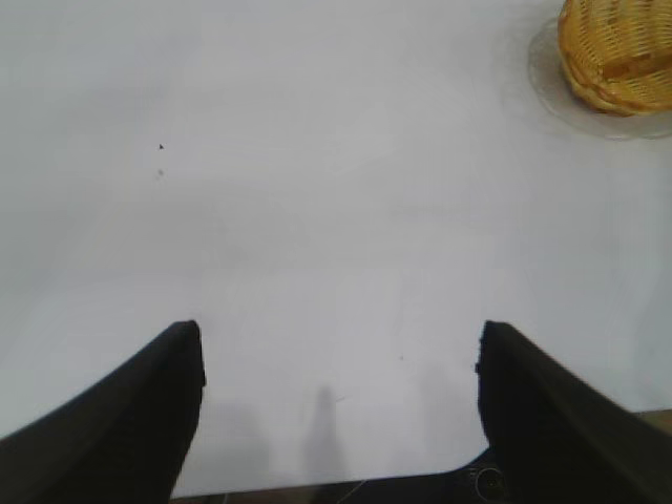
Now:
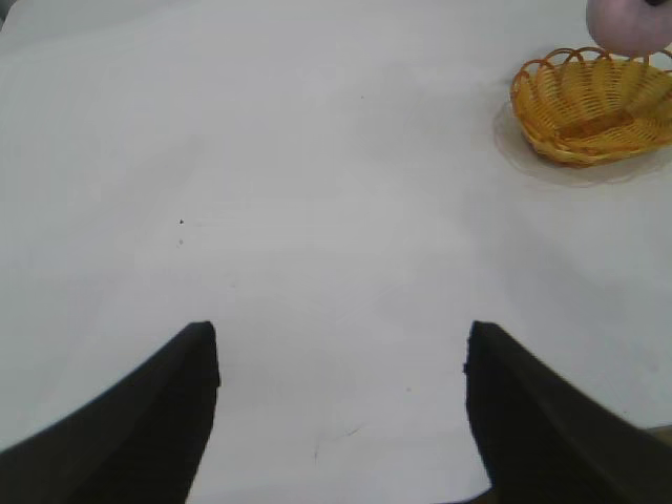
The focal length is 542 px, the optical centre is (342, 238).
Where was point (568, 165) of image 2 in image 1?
[605, 111]
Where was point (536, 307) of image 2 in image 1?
[544, 279]
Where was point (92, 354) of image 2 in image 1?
[64, 301]
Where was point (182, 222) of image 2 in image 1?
[161, 147]
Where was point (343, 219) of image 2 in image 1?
[347, 159]
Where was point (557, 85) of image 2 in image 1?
[611, 9]
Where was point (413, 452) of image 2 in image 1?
[401, 427]
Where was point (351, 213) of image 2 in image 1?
[356, 152]
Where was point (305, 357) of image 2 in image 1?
[295, 320]
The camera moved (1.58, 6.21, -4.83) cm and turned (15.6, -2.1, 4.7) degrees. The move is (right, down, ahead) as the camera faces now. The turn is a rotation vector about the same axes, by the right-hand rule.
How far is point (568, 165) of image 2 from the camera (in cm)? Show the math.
In image 1: (605, 111)
Lens distortion: small
With the camera's turn undone = (605, 111) rotated by (-15.6, 2.1, -4.7) degrees = (616, 238)
Disparity in y = 238 - 165 = 73 px
Pixels from centre = 238 - 238 = 0 px
Depth = (focal length * move down - pixels from centre * move ahead) / disparity = (542 * 6.21 - 0 * (-4.83)) / 73 = (3365.82 - 0) / 73 = 3365.82 / 73 = 46.1 cm
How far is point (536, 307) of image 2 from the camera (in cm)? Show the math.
In image 1: (544, 279)
Lens distortion: small
With the camera's turn undone = (544, 279) rotated by (-15.6, 2.1, -4.7) degrees = (588, 417)
Disparity in y = 417 - 307 = 110 px
Pixels from centre = 417 - 238 = 179 px
Depth = (focal length * move down - pixels from centre * move ahead) / disparity = (542 * 6.21 - 179 * (-4.83)) / 110 = (3365.82 - (-864.57)) / 110 = 4230.39 / 110 = 38.5 cm
